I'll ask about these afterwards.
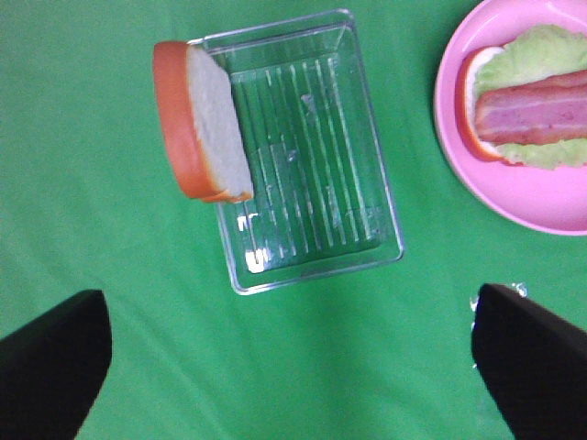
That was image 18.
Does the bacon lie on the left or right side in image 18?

Right.

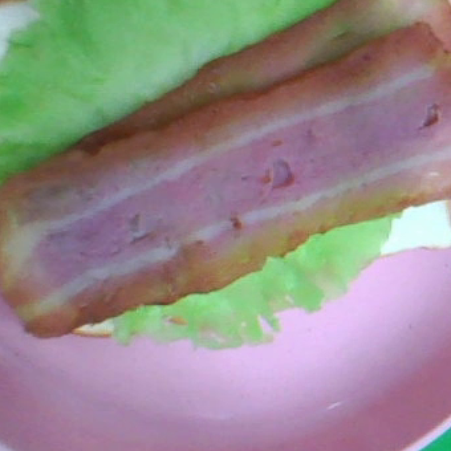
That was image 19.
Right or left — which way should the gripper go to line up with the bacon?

Left.

